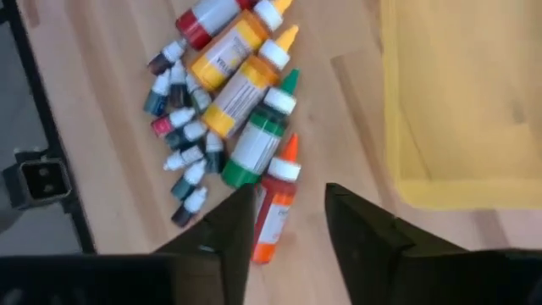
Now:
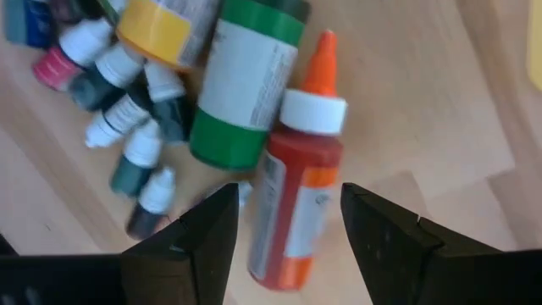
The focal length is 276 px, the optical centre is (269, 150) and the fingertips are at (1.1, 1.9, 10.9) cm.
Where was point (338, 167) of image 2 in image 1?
[293, 196]
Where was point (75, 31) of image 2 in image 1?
[178, 111]
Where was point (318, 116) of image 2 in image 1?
[287, 171]
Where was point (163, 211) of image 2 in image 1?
[195, 211]
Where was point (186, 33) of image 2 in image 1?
[232, 125]
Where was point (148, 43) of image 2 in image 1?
[215, 126]
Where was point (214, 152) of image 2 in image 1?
[233, 181]
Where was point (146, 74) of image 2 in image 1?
[207, 137]
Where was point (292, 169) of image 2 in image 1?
[269, 195]
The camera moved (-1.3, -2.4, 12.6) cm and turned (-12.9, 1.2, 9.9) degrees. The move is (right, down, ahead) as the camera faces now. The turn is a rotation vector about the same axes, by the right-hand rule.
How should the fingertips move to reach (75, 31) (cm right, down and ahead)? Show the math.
In image 1: (178, 111)
Lens distortion: small
Without the rotation = (178, 111) rotated by (12.9, -1.2, -9.9) degrees = (155, 62)
Parallax in x = 155 - 75 = 80 px
Pixels from centre = 155 - 269 = -114 px
Depth = (focal length · move right - pixels from centre · move ahead) / parallax = (276 · (-1.3) - (-114) · 12.6) / 80 = (-358.8 - (-1436.4)) / 80 = 1077.6 / 80 = 13.5 cm
Right of the camera = (x - centre x) · depth / focal length = (75 - 269) · 13.5 / 276 = -9.5 cm
Down from the camera = (y - centre y) · depth / focal length = (31 - 150) · 13.5 / 276 = -5.8 cm
From the fingertips = (right, down, depth) - fingertips = (-9.5, -5.8, 13.5) - (1.1, 1.9, 10.9) = (-10.6, -7.7, 2.6) cm
Between the fingers? no
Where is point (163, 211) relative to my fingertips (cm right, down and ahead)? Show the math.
In image 1: (195, 211)
Lens distortion: small
Without the rotation = (195, 211) rotated by (12.9, -1.2, -9.9) degrees = (197, 160)
Parallax in y = 160 - 211 = -51 px
Pixels from centre = 160 - 150 = 10 px
Depth = (focal length · move down - pixels from centre · move ahead) / parallax = (276 · (-2.4) - 10 · 12.6) / (-51) = (-662.4 - 126) / (-51) = -788.4 / (-51) = 15.5 cm
Right of the camera = (x - centre x) · depth / focal length = (163 - 269) · 15.5 / 276 = -6.0 cm
Down from the camera = (y - centre y) · depth / focal length = (211 - 150) · 15.5 / 276 = 3.4 cm
From the fingertips = (right, down, depth) - fingertips = (-6.0, 3.4, 15.5) - (1.1, 1.9, 10.9) = (-7.1, 1.5, 4.6) cm
Between the fingers? no
